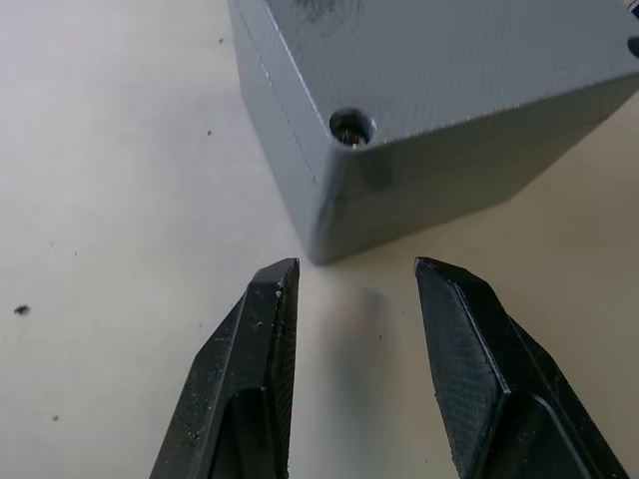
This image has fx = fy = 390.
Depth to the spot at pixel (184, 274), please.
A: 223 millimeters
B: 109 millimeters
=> B
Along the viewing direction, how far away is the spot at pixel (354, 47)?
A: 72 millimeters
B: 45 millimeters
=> A
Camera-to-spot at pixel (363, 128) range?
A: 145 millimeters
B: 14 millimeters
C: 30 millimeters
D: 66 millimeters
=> D
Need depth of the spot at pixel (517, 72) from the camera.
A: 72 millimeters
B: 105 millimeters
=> A
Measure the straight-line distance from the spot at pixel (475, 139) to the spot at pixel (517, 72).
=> 14 millimeters
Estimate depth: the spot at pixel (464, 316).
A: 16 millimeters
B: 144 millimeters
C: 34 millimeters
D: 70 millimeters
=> D
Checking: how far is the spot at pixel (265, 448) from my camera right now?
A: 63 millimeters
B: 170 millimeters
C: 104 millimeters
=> A
